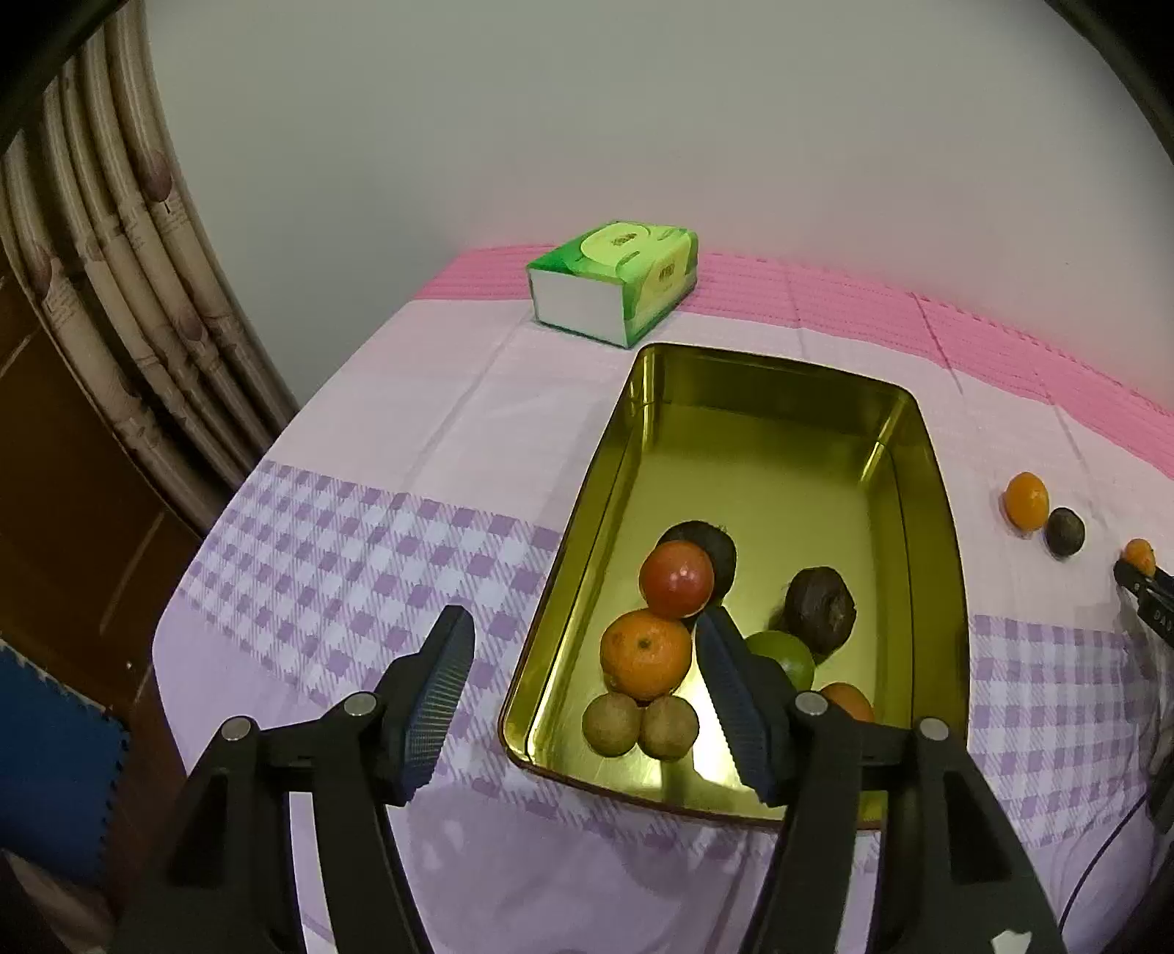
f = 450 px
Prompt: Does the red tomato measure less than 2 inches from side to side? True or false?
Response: True.

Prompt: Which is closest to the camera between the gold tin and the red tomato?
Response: red tomato

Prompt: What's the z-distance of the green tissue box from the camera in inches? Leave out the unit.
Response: 12.3

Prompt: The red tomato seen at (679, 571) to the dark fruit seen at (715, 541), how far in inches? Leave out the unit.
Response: 1.2

